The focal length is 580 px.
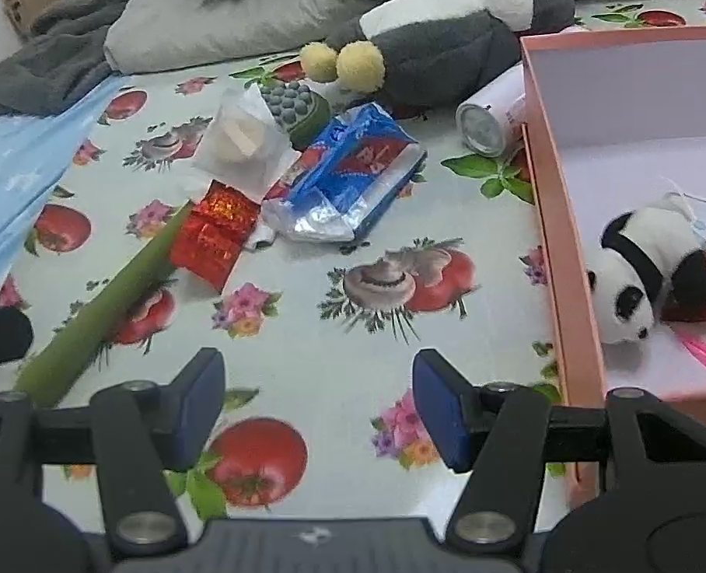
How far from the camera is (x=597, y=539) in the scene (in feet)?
0.18

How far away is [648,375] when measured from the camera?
0.35 metres

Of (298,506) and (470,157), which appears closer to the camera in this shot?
(298,506)

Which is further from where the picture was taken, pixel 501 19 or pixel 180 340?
pixel 501 19

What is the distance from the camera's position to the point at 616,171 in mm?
479

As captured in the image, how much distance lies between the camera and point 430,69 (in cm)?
51.5

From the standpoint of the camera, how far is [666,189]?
0.45 m

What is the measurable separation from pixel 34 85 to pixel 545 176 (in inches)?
33.54

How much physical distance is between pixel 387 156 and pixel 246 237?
151 millimetres

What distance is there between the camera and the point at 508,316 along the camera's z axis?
41.1 cm

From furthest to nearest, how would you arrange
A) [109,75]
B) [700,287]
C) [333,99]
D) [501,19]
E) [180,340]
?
[109,75] → [333,99] → [501,19] → [180,340] → [700,287]

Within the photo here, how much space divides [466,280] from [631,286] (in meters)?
0.14

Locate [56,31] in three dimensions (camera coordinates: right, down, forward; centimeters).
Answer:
(-59.7, -50.3, 96.6)

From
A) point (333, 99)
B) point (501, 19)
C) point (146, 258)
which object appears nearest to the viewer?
point (146, 258)

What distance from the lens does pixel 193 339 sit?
1.503 feet

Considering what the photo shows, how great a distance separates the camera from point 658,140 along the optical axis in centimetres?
48.9

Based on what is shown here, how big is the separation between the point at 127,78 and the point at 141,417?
87.7 cm

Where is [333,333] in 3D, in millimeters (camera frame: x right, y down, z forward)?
(-14, 35, 436)

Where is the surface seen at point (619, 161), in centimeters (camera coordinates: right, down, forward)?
(24.9, -11.0, 48.7)

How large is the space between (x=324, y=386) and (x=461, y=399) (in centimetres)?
31.2

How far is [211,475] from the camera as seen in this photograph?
37.1 cm

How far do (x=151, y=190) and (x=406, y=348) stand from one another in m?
0.36

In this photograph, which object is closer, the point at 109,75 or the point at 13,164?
the point at 13,164
